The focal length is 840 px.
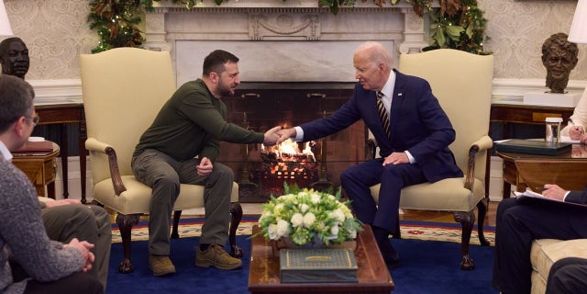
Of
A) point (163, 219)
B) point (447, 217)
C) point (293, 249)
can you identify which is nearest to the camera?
point (293, 249)

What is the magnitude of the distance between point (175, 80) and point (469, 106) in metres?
2.36

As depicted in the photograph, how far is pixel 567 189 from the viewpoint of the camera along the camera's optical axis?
4051 millimetres

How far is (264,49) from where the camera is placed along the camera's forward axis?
6.21 meters

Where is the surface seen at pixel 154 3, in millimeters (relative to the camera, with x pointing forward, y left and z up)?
(5965, 990, 1023)

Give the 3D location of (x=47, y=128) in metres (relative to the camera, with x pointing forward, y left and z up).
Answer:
(6.03, 1.77, 0.14)

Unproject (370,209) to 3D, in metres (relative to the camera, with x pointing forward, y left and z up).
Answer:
(4.46, -0.41, -0.33)

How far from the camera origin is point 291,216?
3.13m

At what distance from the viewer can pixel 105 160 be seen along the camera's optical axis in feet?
15.2

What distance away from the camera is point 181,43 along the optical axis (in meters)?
6.18

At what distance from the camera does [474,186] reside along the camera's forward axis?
14.9ft

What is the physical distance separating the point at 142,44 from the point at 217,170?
1.93 meters

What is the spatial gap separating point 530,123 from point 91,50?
124 inches

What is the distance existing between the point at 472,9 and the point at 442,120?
1759 millimetres

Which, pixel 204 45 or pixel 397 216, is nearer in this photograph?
pixel 397 216

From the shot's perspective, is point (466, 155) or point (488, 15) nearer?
point (466, 155)

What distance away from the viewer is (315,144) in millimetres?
6191

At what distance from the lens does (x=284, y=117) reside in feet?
20.6

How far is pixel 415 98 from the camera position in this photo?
14.9ft

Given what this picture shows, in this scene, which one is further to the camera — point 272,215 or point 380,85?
point 380,85

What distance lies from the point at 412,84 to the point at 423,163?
0.45 m

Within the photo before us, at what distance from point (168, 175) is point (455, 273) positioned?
5.18ft

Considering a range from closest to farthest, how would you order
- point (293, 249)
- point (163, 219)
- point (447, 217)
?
point (293, 249), point (163, 219), point (447, 217)
